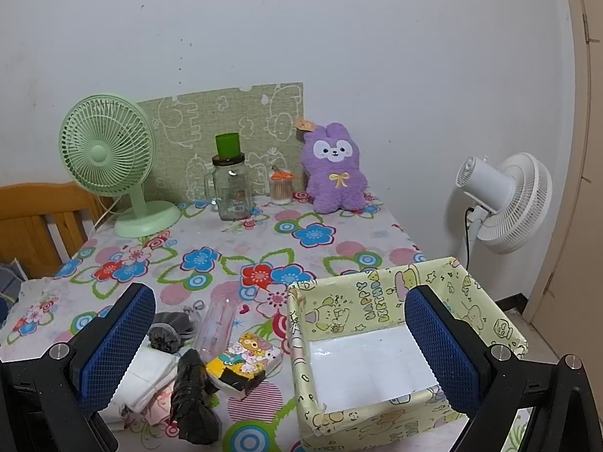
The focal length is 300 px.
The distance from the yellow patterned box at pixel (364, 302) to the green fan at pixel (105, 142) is 51.2 centimetres.
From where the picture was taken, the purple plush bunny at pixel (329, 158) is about 66.0 centimetres away.
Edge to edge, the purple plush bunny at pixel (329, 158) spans 12.0 centimetres.
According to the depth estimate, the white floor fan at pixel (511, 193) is 61.0 centimetres from the camera.
